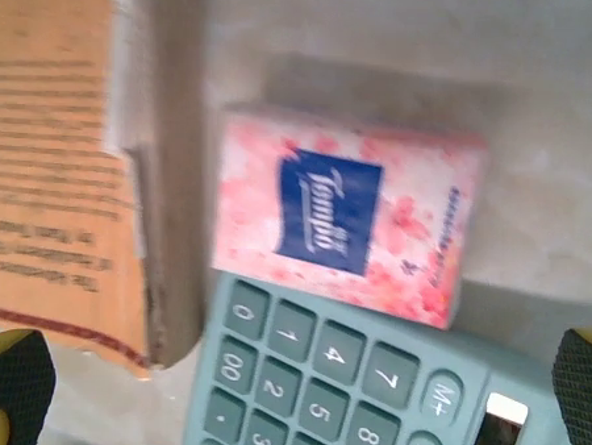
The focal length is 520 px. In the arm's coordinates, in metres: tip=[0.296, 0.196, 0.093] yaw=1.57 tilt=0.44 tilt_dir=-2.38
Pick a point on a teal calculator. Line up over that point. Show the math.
Teal calculator: pixel (328, 390)
Spot straight below the gripper: (365, 257)
Gap right in the picture ≈ -0.013 m
Gap up in the picture ≈ -0.050 m
Picture right, in the arm's axes = (cos(yaw), sin(yaw)) = (cos(1.57), sin(1.57)) = (0.001, 1.000)
Picture up, in the arm's axes = (-sin(yaw), cos(yaw)) = (-1.000, 0.001)
Move = gap right * picture right + gap up * picture up = -0.013 * (0.001, 1.000) + (-0.050) * (-1.000, 0.001) = (0.050, -0.013) m
New position = tip + move = (0.296, 0.196) + (0.050, -0.013) = (0.346, 0.183) m
Length of the move = sqrt(0.050^2 + (-0.013)^2) = 0.052 m
Lined up before the move (within 0.02 m)? 0.052 >= 0.02, so no
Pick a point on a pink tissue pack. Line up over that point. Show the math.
Pink tissue pack: pixel (347, 213)
Spot straight below the gripper: (365, 257)
Gap right in the picture ≈ -0.004 m
Gap up in the picture ≈ 0.013 m
Picture right, in the arm's axes = (cos(yaw), sin(yaw)) = (cos(1.57), sin(1.57)) = (0.001, 1.000)
Picture up, in the arm's axes = (-sin(yaw), cos(yaw)) = (-1.000, 0.001)
Move = gap right * picture right + gap up * picture up = -0.004 * (0.001, 1.000) + 0.013 * (-1.000, 0.001) = (-0.013, -0.004) m
New position = tip + move = (0.296, 0.196) + (-0.013, -0.004) = (0.283, 0.192) m
Length of the move = sqrt((-0.013)^2 + (-0.004)^2) = 0.014 m
Lined up before the move (within 0.02 m)? 0.014 < 0.02, so yes
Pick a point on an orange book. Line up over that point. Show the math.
Orange book: pixel (26, 140)
Spot straight below the gripper: (365, 257)
Gap right in the picture ≈ -0.120 m
Gap up in the picture ≈ 0.030 m
Picture right, in the arm's axes = (cos(yaw), sin(yaw)) = (cos(1.57), sin(1.57)) = (0.001, 1.000)
Picture up, in the arm's axes = (-sin(yaw), cos(yaw)) = (-1.000, 0.001)
Move = gap right * picture right + gap up * picture up = -0.120 * (0.001, 1.000) + 0.030 * (-1.000, 0.001) = (-0.030, -0.120) m
New position = tip + move = (0.296, 0.196) + (-0.030, -0.120) = (0.266, 0.076) m
Length of the move = sqrt((-0.030)^2 + (-0.120)^2) = 0.124 m
Lined up before the move (within 0.02 m)? 0.124 >= 0.02, so no
